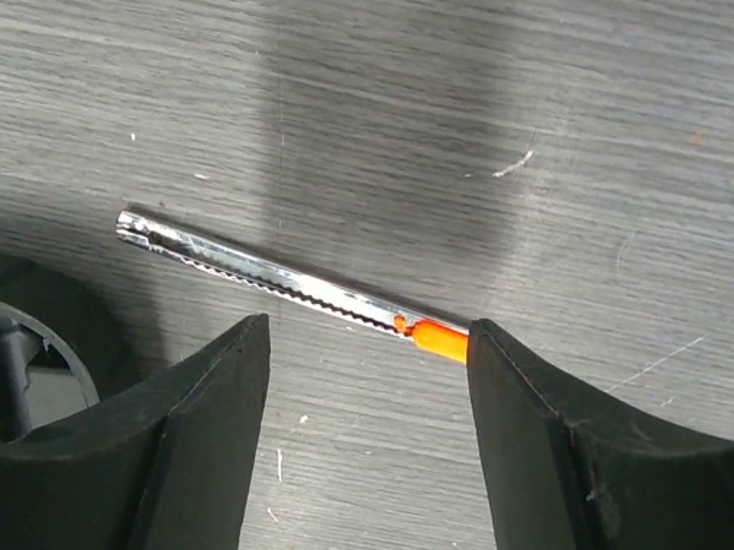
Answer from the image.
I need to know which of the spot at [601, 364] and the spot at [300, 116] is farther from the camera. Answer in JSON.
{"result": "spot at [601, 364]"}
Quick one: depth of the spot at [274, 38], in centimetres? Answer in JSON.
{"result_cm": 14.5}
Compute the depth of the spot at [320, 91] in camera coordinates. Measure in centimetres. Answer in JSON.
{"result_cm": 15.0}
